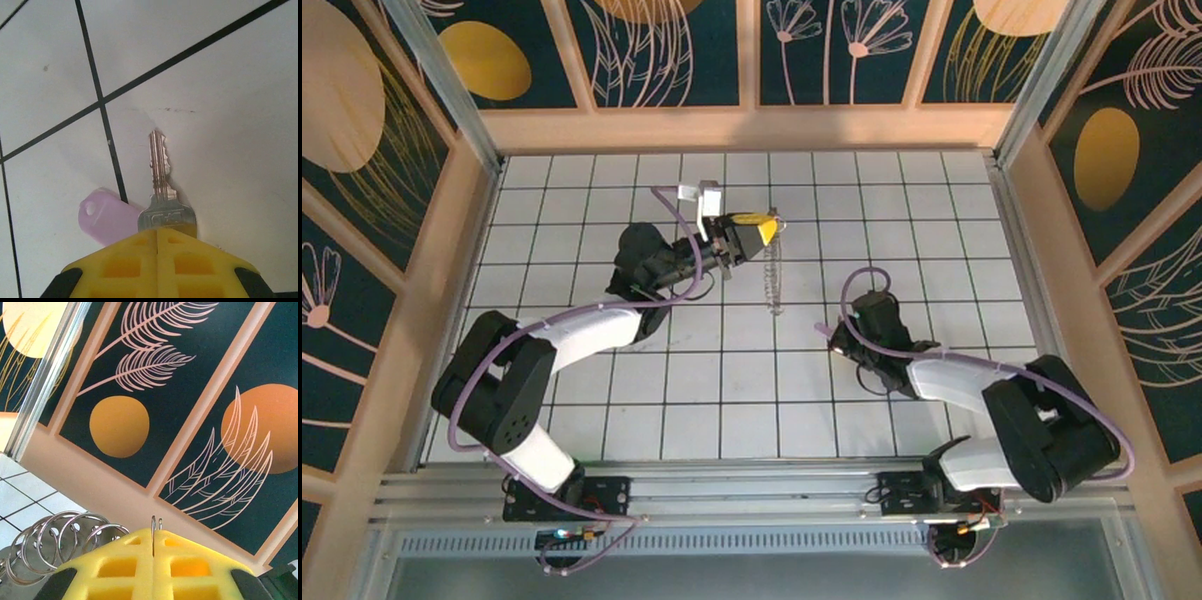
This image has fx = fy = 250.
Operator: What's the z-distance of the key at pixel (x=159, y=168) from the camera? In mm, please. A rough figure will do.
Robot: 107
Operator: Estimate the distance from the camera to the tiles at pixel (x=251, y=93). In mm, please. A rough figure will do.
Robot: 89
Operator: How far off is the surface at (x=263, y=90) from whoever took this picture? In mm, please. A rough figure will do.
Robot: 87
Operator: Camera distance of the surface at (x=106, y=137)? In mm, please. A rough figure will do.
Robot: 126
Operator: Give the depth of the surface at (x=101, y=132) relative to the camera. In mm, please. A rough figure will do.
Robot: 128
